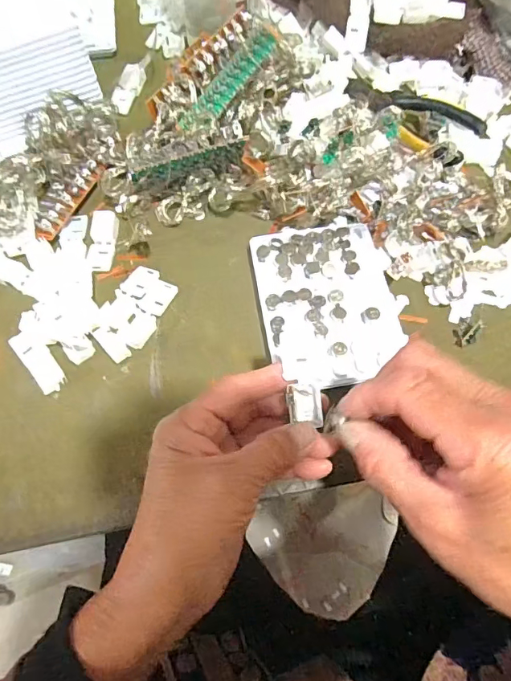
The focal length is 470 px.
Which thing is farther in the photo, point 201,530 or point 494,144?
point 494,144

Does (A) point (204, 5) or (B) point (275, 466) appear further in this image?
(A) point (204, 5)

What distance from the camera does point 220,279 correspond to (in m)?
0.369

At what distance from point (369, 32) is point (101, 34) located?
271 mm

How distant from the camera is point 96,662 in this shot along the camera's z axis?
20.6 centimetres

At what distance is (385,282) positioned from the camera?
13.93 inches

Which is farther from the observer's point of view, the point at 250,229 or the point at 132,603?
the point at 250,229

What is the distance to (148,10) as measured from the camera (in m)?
0.499

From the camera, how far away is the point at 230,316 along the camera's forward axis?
354 mm

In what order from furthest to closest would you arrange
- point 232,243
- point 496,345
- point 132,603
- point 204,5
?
point 204,5 > point 232,243 > point 496,345 > point 132,603

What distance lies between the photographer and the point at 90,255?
14.64 inches

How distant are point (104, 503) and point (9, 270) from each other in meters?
0.198

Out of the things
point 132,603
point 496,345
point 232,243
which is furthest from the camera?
point 232,243

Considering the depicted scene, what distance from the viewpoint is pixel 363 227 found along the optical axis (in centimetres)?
37.8

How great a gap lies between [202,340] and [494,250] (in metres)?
0.243

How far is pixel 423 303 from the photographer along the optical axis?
35.8cm

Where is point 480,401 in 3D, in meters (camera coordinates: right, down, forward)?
(0.094, 0.025, 0.197)

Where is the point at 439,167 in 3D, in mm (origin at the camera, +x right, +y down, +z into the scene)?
(152, -143, 388)

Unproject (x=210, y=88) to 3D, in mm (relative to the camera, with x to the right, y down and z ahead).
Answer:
(-38, -211, 392)

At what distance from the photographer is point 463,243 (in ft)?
1.222

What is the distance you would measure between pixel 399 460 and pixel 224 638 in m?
0.269

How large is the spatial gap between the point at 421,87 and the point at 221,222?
0.242 metres

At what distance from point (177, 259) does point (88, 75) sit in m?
0.198
